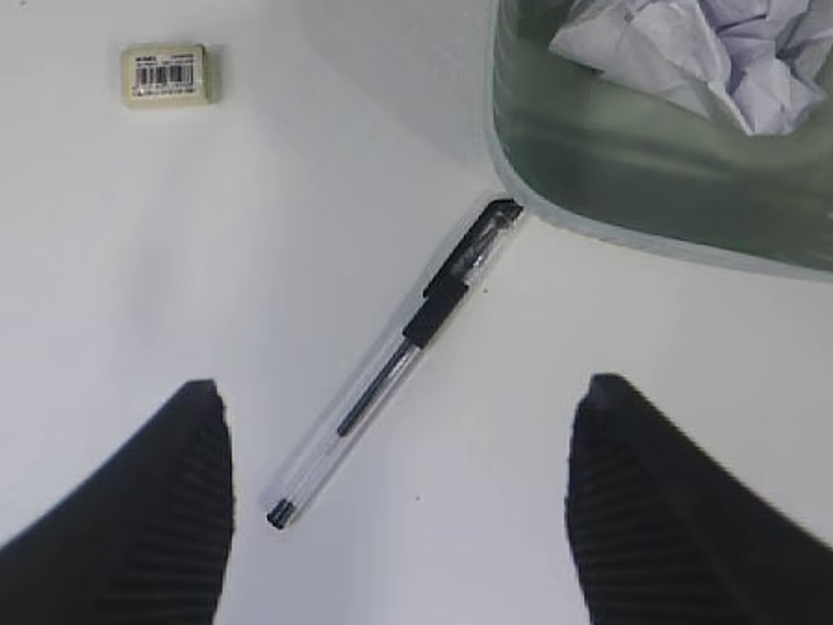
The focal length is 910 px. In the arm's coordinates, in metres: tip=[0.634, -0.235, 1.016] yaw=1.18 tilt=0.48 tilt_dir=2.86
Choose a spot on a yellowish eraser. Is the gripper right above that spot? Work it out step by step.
Yellowish eraser: at (162, 73)
Spot straight below the gripper: (416, 310)
Offset right in the picture: about -0.099 m
Offset up in the picture: about 0.092 m
Picture right, in the arm's axes = (cos(yaw), sin(yaw)) = (cos(1.18), sin(1.18)) = (0.381, 0.925)
Picture up, in the arm's axes = (-sin(yaw), cos(yaw)) = (-0.925, 0.381)
Move = offset right * picture right + offset up * picture up = -0.099 * (0.381, 0.925) + 0.092 * (-0.925, 0.381) = (-0.123, -0.057) m
Goal = tip + move = (0.634, -0.235) + (-0.123, -0.057) = (0.511, -0.292) m
Distance to move = sqrt((-0.123)^2 + (-0.057)^2) = 0.136 m
Lined up (within 0.02 m)? 0.136 >= 0.02, so no
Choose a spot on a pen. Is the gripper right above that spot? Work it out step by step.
Pen: at (368, 395)
Spot straight below the gripper: (416, 310)
Offset right in the picture: about -0.019 m
Offset up in the picture: about -0.033 m
Picture right, in the arm's axes = (cos(yaw), sin(yaw)) = (cos(1.18), sin(1.18)) = (0.381, 0.925)
Picture up, in the arm's axes = (-sin(yaw), cos(yaw)) = (-0.925, 0.381)
Move = offset right * picture right + offset up * picture up = -0.019 * (0.381, 0.925) + (-0.033) * (-0.925, 0.381) = (0.023, -0.030) m
Goal = tip + move = (0.634, -0.235) + (0.023, -0.030) = (0.657, -0.265) m
Distance to move = sqrt(0.023^2 + (-0.030)^2) = 0.038 m
Lined up (within 0.02 m)? 0.038 >= 0.02, so no
